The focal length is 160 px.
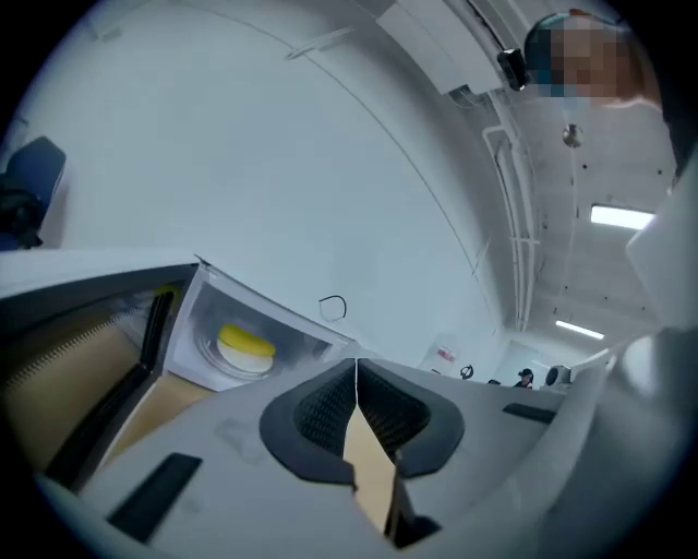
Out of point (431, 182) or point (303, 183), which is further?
point (431, 182)

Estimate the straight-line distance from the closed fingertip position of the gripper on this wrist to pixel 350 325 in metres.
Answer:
0.880

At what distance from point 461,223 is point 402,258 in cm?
88.7

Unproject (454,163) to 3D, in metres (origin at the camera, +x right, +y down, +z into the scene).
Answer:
(0.964, -1.081, 1.208)

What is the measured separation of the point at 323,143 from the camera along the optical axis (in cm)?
67.4

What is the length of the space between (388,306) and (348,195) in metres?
0.725

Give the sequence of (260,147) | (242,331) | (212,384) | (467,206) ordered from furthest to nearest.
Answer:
(467,206)
(260,147)
(242,331)
(212,384)

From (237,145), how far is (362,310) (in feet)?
3.456

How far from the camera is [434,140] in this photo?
3.418ft

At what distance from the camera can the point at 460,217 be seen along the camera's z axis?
1361mm

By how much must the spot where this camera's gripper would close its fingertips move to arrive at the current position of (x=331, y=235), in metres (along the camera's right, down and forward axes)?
(-0.108, -0.267, 0.687)

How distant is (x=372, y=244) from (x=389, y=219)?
198 mm

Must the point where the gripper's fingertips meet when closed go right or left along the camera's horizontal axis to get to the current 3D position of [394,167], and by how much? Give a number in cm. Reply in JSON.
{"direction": "right", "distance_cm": 26.2}

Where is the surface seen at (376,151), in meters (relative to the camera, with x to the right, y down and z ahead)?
(0.150, -0.748, 0.822)

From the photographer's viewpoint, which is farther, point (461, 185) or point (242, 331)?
point (461, 185)

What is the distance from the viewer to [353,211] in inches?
32.71

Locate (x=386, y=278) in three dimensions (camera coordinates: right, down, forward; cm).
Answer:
(22.4, 0.4, 102.8)

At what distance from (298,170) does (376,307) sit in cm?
87.4

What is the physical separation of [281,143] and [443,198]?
4.059 feet

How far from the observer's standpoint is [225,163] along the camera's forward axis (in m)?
0.498

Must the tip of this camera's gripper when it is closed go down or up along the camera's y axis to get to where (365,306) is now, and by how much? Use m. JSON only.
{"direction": "down", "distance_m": 0.117}

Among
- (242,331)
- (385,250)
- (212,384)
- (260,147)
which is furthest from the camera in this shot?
(385,250)

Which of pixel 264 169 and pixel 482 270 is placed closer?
pixel 264 169

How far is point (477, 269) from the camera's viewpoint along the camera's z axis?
162.3cm

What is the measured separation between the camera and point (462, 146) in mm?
1251

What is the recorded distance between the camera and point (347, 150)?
74.0 centimetres

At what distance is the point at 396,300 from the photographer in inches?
43.55
